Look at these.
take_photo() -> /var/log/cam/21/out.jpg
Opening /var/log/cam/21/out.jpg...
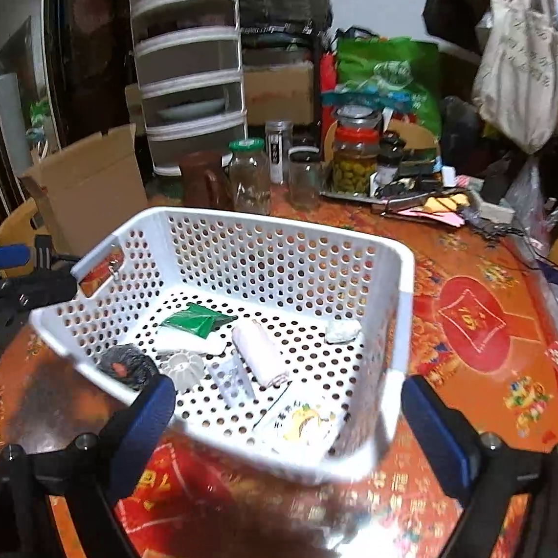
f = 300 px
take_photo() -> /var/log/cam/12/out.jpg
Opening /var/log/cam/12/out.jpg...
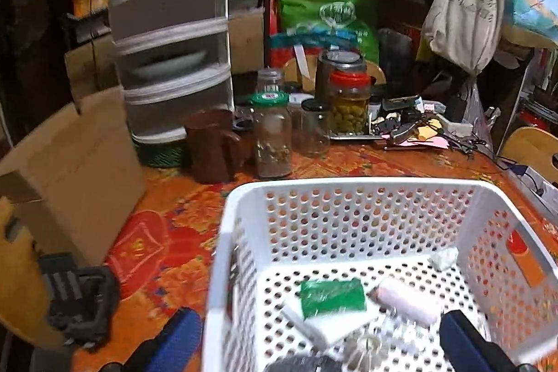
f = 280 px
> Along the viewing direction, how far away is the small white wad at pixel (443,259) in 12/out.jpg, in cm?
35.5 centimetres
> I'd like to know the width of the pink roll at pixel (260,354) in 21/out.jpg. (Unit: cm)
3.6 centimetres
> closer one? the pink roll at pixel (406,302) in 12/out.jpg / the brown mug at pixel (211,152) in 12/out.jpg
the pink roll
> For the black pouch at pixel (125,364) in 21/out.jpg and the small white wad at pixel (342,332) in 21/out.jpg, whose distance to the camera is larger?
the small white wad
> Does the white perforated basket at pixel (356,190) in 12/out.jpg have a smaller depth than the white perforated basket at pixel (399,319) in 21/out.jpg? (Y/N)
N
